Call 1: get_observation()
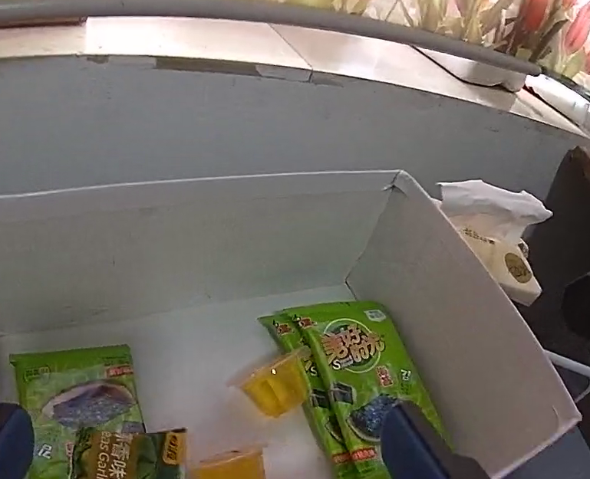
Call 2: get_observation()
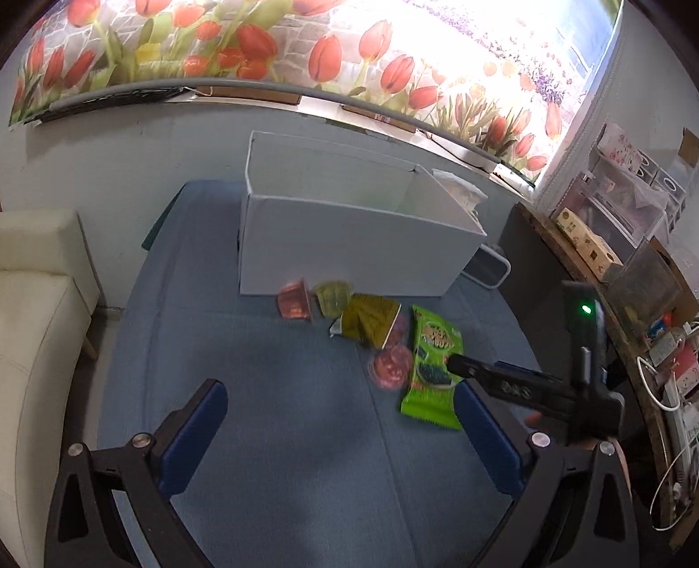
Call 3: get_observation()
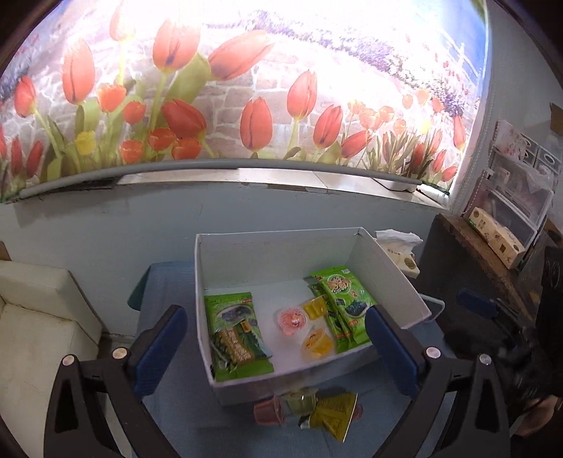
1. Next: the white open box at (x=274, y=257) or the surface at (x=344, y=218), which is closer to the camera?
the white open box at (x=274, y=257)
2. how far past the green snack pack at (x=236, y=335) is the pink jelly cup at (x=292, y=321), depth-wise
My estimate is 56 mm.
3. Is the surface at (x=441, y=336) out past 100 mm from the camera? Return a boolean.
True
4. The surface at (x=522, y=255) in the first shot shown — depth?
Roughly 389 mm from the viewpoint.
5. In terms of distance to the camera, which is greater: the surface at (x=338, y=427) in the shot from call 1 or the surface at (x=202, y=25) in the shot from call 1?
The farther one is the surface at (x=202, y=25) in the shot from call 1.
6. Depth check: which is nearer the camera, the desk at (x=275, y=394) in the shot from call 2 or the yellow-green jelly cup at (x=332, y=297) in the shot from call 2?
The desk.
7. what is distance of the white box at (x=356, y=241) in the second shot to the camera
It's roughly 270 mm from the lens.
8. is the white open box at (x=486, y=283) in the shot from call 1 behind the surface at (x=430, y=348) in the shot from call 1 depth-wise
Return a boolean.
False
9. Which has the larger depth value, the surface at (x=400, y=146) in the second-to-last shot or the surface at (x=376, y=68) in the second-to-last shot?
It would be the surface at (x=400, y=146) in the second-to-last shot.
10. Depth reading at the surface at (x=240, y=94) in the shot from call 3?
Close to 299 mm.
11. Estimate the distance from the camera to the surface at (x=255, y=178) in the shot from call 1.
It's about 272 mm away.
